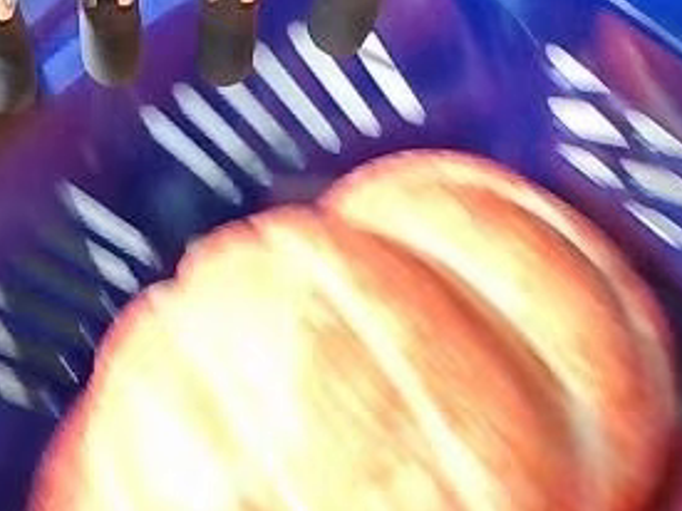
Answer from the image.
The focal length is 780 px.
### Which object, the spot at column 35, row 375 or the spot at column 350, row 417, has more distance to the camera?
The spot at column 35, row 375.

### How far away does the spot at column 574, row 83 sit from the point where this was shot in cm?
25.8 cm.

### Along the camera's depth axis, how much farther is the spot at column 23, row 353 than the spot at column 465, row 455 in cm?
10.5 cm.

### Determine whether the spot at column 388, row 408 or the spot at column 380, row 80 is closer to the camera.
The spot at column 388, row 408.

